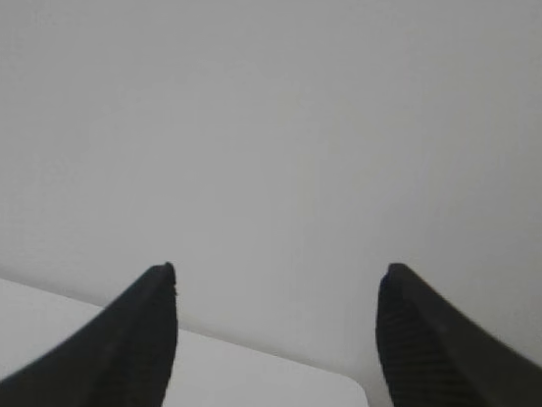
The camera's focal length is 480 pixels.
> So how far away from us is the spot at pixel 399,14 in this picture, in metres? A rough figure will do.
0.55
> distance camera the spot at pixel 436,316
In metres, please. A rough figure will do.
0.09
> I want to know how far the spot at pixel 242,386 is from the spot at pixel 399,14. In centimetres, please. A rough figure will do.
50
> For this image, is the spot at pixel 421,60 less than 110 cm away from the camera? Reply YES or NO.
YES.
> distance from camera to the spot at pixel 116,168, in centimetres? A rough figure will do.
65
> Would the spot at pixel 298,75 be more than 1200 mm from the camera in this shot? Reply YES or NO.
NO.
